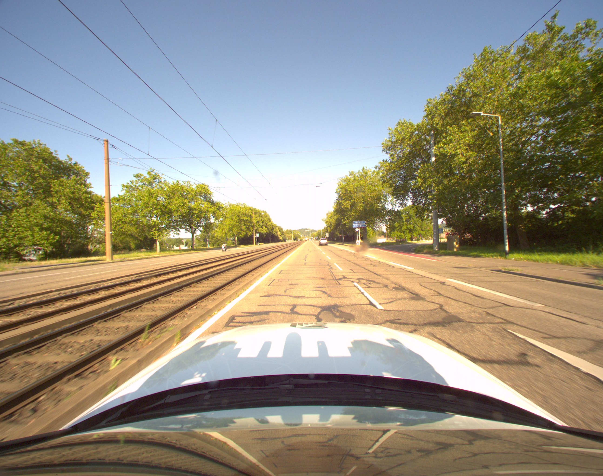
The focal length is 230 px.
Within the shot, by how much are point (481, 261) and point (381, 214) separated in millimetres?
38969

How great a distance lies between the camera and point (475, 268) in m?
11.0

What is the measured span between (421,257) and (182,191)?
137 ft

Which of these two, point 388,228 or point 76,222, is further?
point 388,228

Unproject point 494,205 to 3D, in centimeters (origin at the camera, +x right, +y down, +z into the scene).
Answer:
(1315, -215, 1574)

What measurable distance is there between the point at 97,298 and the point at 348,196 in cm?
4426

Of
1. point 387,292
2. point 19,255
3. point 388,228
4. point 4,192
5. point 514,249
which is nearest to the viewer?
point 387,292

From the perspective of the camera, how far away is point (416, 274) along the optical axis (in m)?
9.13

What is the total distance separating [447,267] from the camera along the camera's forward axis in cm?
1111

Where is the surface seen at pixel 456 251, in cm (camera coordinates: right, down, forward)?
(1179, 118, 1769)

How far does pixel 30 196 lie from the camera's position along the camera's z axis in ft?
101

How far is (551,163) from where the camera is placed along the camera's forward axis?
553 inches

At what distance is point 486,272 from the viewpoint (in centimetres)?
956

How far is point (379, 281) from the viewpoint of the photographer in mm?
7948

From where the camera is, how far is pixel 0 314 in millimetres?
5542

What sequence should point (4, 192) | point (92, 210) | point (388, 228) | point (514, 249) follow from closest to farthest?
point (514, 249) → point (4, 192) → point (92, 210) → point (388, 228)

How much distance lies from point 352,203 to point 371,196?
20.0 ft

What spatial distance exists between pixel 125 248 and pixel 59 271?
243ft

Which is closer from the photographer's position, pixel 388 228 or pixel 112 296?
pixel 112 296

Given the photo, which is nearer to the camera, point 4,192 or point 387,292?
point 387,292

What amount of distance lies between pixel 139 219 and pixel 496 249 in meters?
44.3

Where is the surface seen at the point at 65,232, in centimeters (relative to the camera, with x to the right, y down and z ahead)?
(-3921, -64, 3676)

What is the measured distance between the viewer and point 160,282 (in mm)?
9131
